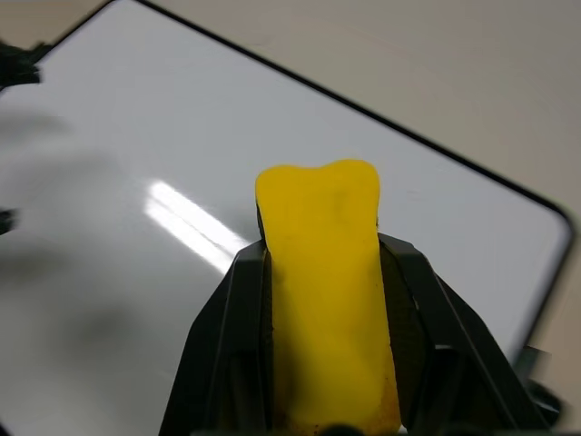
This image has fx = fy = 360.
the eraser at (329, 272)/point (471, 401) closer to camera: Point (471, 401)
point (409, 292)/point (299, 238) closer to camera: Point (409, 292)
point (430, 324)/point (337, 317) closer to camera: Point (430, 324)
